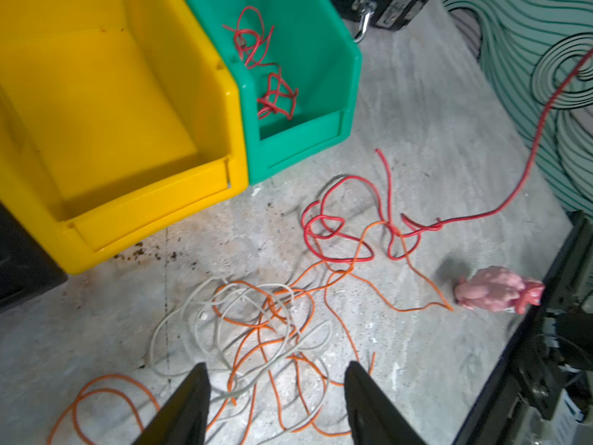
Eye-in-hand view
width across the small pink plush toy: 0.042 m
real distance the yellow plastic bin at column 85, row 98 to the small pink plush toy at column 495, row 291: 0.385 m
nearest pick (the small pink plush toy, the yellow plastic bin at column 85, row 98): the yellow plastic bin
